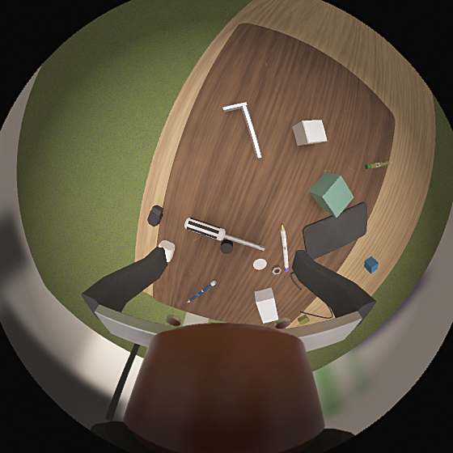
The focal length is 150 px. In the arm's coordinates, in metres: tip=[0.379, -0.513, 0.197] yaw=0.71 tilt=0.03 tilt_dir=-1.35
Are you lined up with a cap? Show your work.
Cap: at (226, 247)
Where the gripper would land: (232, 210)
Offset right in the picture ≈ -0.006 m
Offset up in the picture ≈ -0.057 m
Picture right, in the arm's axes = (cos(yaw), sin(yaw)) = (cos(0.71), sin(0.71)) = (0.758, 0.652)
Picture up, in the arm's axes = (-sin(yaw), cos(yaw)) = (-0.652, 0.758)
Move = offset right × picture right + offset up × picture up = -0.006 × (0.758, 0.652) + (-0.057) × (-0.652, 0.758) = (0.033, -0.047) m
New position = tip + move = (0.379, -0.513) + (0.033, -0.047) = (0.412, -0.560) m
Distance to move = √(0.033² + (-0.047)²) = 0.057 m
Lined up (within 0.02 m)? 0.057 ≥ 0.02, so no
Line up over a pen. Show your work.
Pen: at (285, 248)
Where the gripper would land: (232, 210)
Offset right in the picture ≈ 0.093 m
Offset up in the picture ≈ -0.062 m
Picture right, in the arm's axes = (cos(yaw), sin(yaw)) = (cos(0.71), sin(0.71)) = (0.758, 0.652)
Picture up, in the arm's axes = (-sin(yaw), cos(yaw)) = (-0.652, 0.758)
Move = offset right × picture right + offset up × picture up = 0.093 × (0.758, 0.652) + (-0.062) × (-0.652, 0.758) = (0.111, 0.014) m
New position = tip + move = (0.379, -0.513) + (0.111, 0.014) = (0.490, -0.499) m
Distance to move = √(0.111² + 0.014²) = 0.112 m
Lined up before the move (within 0.02 m)? 0.112 ≥ 0.02, so no
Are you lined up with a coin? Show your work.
Coin: at (260, 264)
Where the gripper would land: (232, 210)
Offset right in the picture ≈ 0.053 m
Offset up in the picture ≈ -0.098 m
Picture right, in the arm's axes = (cos(yaw), sin(yaw)) = (cos(0.71), sin(0.71)) = (0.758, 0.652)
Picture up, in the arm's axes = (-sin(yaw), cos(yaw)) = (-0.652, 0.758)
Move = offset right × picture right + offset up × picture up = 0.053 × (0.758, 0.652) + (-0.098) × (-0.652, 0.758) = (0.104, -0.040) m
New position = tip + move = (0.379, -0.513) + (0.104, -0.040) = (0.483, -0.553) m
Distance to move = √(0.104² + (-0.040)²) = 0.111 m
Lined up (within 0.02 m)? 0.111 ≥ 0.02, so no
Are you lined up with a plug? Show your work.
Plug: at (155, 215)
Where the gripper would land: (232, 210)
Offset right in the picture ≈ -0.120 m
Offset up in the picture ≈ -0.004 m
Picture right, in the arm's axes = (cos(yaw), sin(yaw)) = (cos(0.71), sin(0.71)) = (0.758, 0.652)
Picture up, in the arm's axes = (-sin(yaw), cos(yaw)) = (-0.652, 0.758)
Move = offset right × picture right + offset up × picture up = -0.120 × (0.758, 0.652) + (-0.004) × (-0.652, 0.758) = (-0.088, -0.081) m
New position = tip + move = (0.379, -0.513) + (-0.088, -0.081) = (0.291, -0.594) m
Distance to move = √((-0.088)² + (-0.081)²) = 0.120 m
Lined up (within 0.02 m)? 0.120 ≥ 0.02, so no
